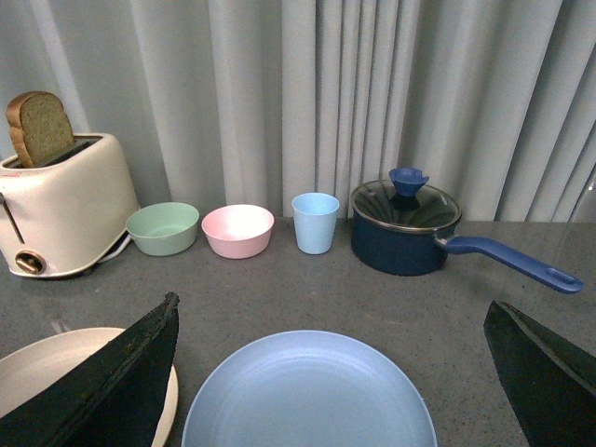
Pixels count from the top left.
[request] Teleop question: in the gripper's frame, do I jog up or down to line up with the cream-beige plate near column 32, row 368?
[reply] down
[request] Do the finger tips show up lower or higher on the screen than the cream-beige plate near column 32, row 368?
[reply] higher
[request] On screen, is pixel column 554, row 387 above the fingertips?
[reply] no
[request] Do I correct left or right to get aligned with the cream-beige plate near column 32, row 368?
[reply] left
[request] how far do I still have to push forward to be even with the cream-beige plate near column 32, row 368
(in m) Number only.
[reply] 0.188
